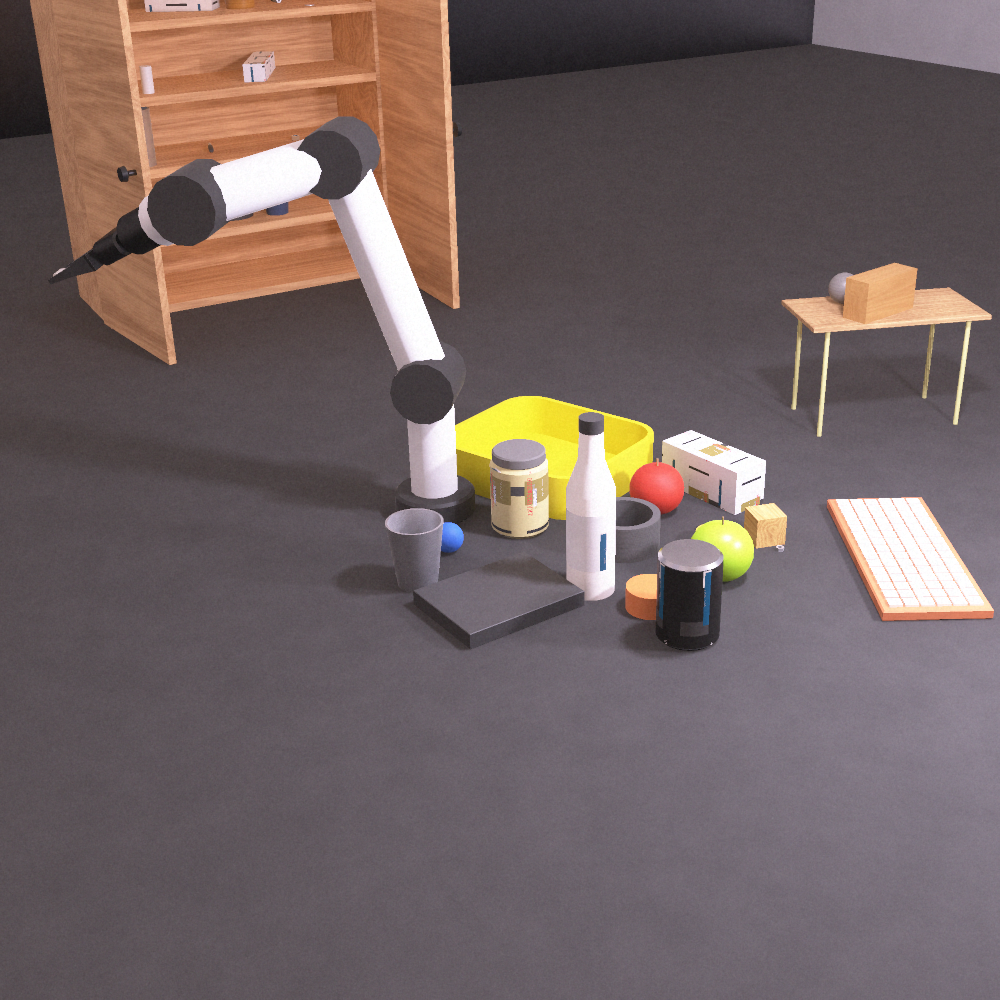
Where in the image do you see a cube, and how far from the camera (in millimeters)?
(765, 525), 1748 millimeters

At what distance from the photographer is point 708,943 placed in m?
1.14

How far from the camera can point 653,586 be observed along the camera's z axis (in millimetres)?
1619

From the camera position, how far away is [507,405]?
207.2 cm

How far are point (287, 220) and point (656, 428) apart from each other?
41.00 inches

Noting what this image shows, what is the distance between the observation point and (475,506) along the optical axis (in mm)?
1891

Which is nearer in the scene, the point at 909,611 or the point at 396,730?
the point at 396,730

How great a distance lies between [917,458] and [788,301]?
0.32m

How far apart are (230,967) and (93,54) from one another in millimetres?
1711

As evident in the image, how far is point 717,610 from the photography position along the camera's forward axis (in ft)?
5.03

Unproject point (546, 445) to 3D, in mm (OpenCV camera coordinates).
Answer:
(71, -84, 2067)

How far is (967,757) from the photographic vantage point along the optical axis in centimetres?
135.5

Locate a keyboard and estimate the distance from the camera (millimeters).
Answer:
[907,560], 1686 millimeters

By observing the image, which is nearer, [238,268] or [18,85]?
[238,268]

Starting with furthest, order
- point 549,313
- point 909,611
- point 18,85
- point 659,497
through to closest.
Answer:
point 18,85 → point 549,313 → point 659,497 → point 909,611

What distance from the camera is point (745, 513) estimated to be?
1.78 meters

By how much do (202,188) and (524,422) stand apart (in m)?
0.70

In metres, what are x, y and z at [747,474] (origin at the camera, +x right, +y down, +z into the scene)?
(0.337, -0.035, 1.833)

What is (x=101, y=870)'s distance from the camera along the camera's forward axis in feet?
4.06
